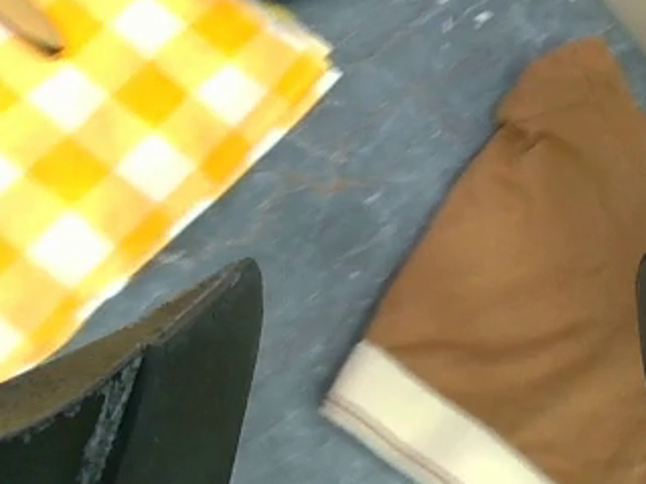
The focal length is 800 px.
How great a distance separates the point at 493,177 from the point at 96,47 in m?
0.200

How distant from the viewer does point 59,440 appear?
0.267 ft

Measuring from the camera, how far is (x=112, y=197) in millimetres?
369

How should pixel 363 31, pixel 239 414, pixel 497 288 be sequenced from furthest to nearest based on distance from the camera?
pixel 363 31 > pixel 497 288 > pixel 239 414

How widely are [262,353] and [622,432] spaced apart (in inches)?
7.02

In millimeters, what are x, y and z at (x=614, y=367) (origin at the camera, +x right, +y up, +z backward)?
(147, -64, -390)

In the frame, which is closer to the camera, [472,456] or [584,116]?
[472,456]

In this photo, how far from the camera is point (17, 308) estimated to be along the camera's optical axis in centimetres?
35.2

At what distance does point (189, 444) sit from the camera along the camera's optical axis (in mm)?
117

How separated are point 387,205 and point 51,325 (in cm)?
15.8

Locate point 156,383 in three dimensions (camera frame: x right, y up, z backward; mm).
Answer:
(-20, -17, -104)

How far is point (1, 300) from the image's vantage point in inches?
13.84

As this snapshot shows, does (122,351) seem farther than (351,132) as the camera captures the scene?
No

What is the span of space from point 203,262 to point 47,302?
65 millimetres

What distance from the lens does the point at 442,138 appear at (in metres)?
0.412

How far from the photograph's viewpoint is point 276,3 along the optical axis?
40.6cm

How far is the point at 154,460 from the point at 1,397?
0.020 metres

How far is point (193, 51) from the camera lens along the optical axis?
1.284ft

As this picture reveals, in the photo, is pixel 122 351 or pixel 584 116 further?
pixel 584 116

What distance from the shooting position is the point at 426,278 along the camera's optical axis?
0.380 meters

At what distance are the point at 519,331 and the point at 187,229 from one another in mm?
164

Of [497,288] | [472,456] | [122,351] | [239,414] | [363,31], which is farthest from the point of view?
[363,31]

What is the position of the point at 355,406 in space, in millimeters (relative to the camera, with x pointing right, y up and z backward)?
(15, -72, -358)
